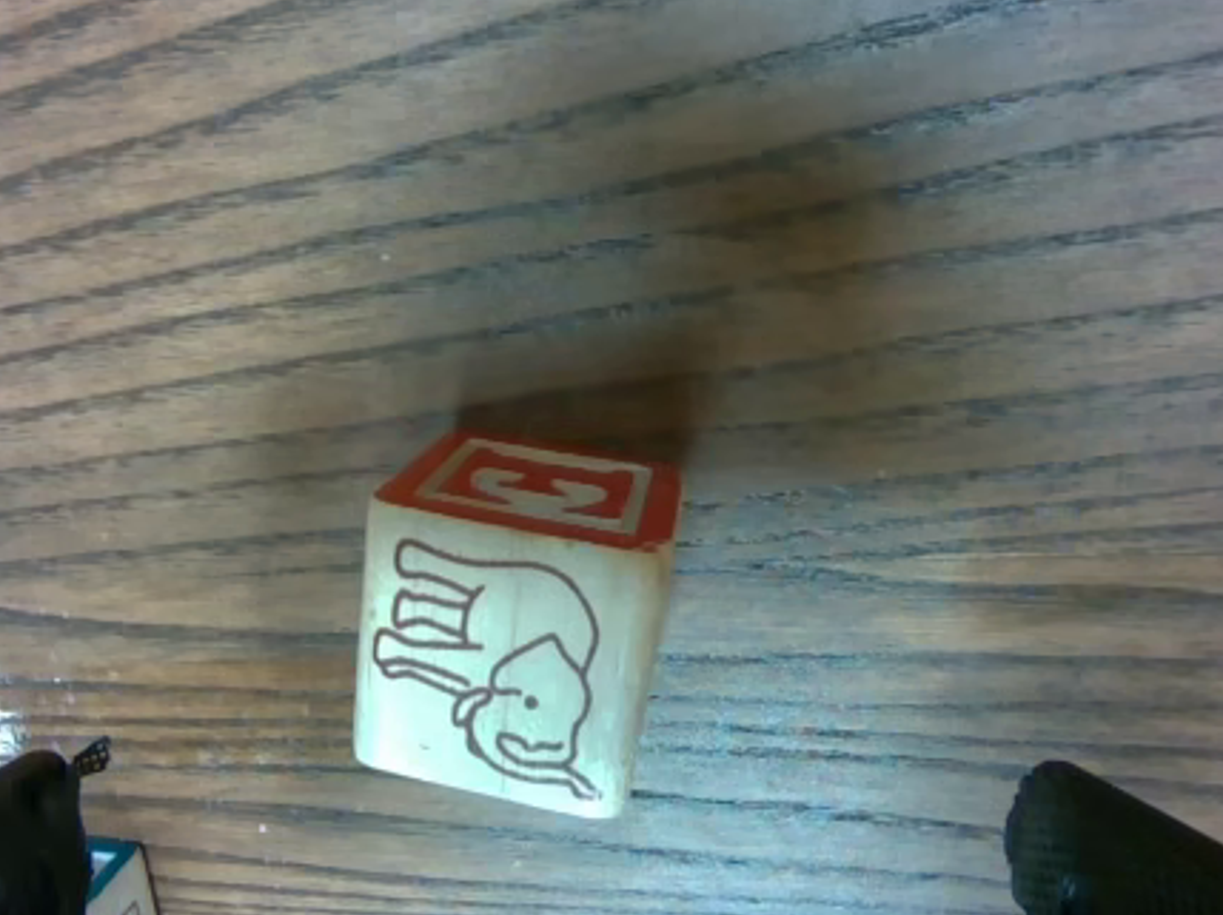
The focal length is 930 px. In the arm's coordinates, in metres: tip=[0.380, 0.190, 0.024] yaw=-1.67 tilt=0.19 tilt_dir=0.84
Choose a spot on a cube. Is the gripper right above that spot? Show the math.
Cube: pixel (517, 568)
Where the gripper would land: (569, 804)
Gap right in the image: about -0.006 m
Gap up in the image: about 0.027 m
Image right, in the arm's axes = (cos(yaw), sin(yaw)) = (cos(-1.67), sin(-1.67)) = (-0.099, -0.995)
Image up, in the arm's axes = (-sin(yaw), cos(yaw)) = (0.995, -0.099)
Move = gap right * image right + gap up * image up = -0.006 * (-0.099, -0.995) + 0.027 * (0.995, -0.099) = (0.027, 0.003) m
New position = tip + move = (0.380, 0.190) + (0.027, 0.003) = (0.407, 0.193) m
Length of the move = sqrt(0.027^2 + 0.003^2) = 0.027 m
Lined up (within 0.02 m)? 0.027 >= 0.02, so no
